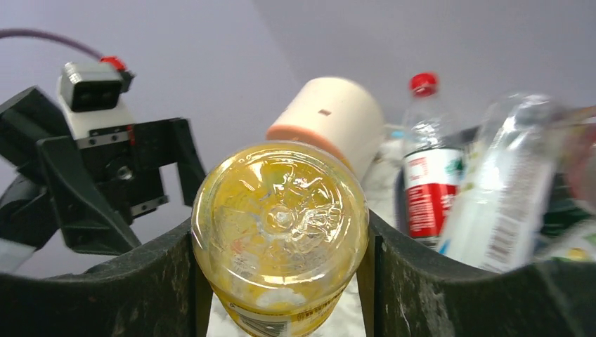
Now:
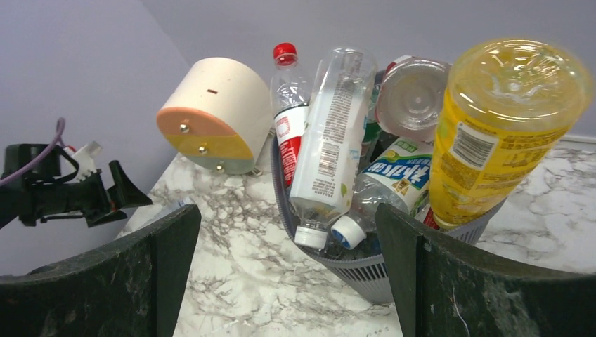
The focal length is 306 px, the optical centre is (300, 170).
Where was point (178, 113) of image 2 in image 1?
[289, 131]
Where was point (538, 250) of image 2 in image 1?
out of view
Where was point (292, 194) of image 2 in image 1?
hidden
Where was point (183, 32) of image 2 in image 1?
[299, 49]
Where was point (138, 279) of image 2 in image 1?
on the gripper
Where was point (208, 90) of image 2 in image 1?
[320, 111]
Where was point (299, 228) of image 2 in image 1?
hidden
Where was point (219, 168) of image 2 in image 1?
hidden
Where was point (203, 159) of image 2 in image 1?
hidden
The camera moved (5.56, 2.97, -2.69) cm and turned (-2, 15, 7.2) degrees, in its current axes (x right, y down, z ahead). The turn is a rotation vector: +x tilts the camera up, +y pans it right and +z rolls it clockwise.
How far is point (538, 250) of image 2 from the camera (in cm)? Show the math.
Same point in image 1: out of view, so can't triangulate
Depth ≈ 49.6 cm
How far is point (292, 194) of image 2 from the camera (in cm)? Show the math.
Same point in image 1: hidden, so can't triangulate
Depth ≈ 29.1 cm
